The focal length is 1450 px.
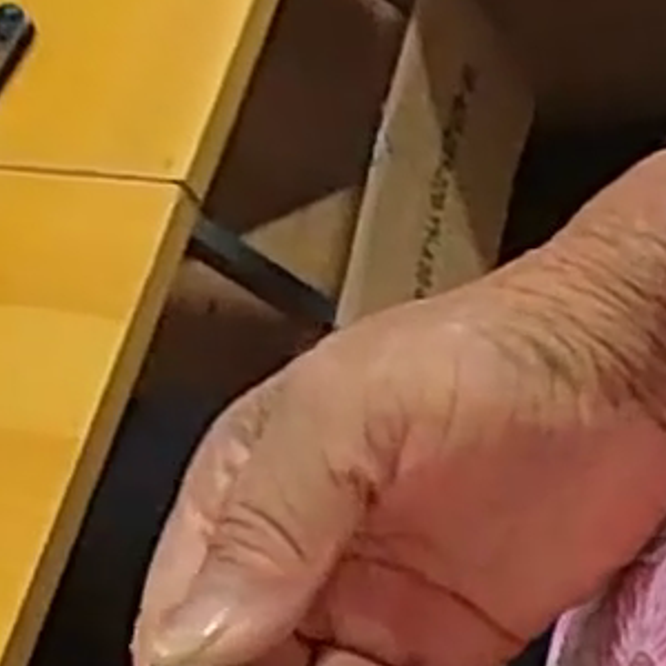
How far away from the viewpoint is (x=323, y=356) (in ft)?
0.863

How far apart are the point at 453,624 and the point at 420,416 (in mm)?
68

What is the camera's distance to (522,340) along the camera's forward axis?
26.6 cm

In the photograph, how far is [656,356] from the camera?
0.896ft

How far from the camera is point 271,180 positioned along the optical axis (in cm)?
114.7

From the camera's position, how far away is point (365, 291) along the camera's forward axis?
91.2 cm

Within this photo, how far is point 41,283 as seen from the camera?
0.537 metres

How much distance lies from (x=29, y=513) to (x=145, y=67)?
178 millimetres

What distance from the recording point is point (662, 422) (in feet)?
0.921

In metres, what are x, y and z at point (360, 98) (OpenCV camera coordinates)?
(0.023, -0.175, 1.128)

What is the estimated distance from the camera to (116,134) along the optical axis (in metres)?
0.551

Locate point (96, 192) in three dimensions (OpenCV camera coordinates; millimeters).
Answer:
(-84, -49, 544)

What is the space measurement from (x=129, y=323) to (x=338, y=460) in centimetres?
27.3

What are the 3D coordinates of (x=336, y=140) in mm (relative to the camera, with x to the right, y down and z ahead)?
(4, -146, 1144)

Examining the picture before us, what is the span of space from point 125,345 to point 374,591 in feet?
0.758

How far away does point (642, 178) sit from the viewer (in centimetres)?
28.8
